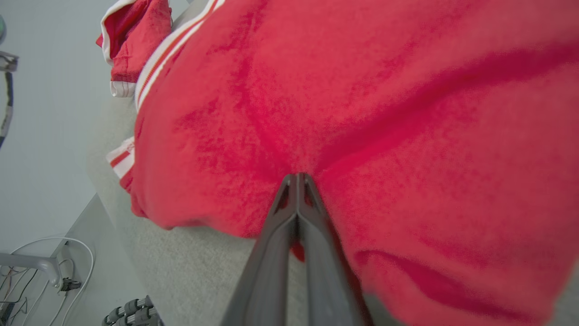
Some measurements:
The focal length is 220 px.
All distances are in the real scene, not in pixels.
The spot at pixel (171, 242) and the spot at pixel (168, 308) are 4 cm apart.
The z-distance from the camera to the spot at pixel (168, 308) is 14 cm.
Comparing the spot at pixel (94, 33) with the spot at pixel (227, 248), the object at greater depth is the spot at pixel (94, 33).
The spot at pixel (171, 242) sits 15 cm from the camera.
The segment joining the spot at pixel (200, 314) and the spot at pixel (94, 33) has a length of 103 cm.
